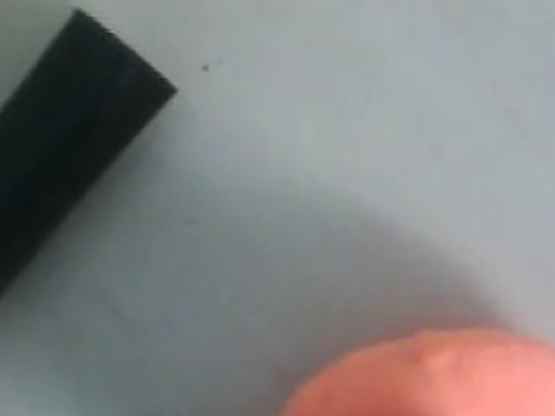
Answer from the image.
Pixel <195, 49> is 0 mm above the table.
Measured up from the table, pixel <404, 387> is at 17 mm.
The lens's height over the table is 139 mm.
